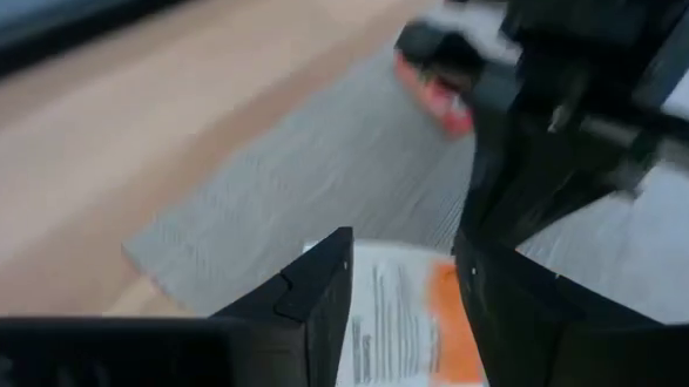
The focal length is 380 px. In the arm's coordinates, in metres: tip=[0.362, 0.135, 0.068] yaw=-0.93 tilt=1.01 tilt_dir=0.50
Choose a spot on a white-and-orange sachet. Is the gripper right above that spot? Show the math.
White-and-orange sachet: at (399, 316)
Where the gripper would land: (351, 330)
Error right in the image ≈ 0.024 m
Error up in the image ≈ 0.008 m
Image right, in the arm's axes = (cos(yaw), sin(yaw)) = (cos(-0.93), sin(-0.93)) = (0.598, -0.802)
Image up, in the arm's axes = (-sin(yaw), cos(yaw)) = (0.802, 0.598)
Move = error right × image right + error up × image up = 0.024 × (0.598, -0.802) + 0.008 × (0.802, 0.598) = (0.021, -0.014) m
Goal = tip + move = (0.362, 0.135) + (0.021, -0.014) = (0.383, 0.121) m
Distance to move = √(0.021² + (-0.014)²) = 0.025 m
Lined up (within 0.02 m)? 0.025 ≥ 0.02, so no
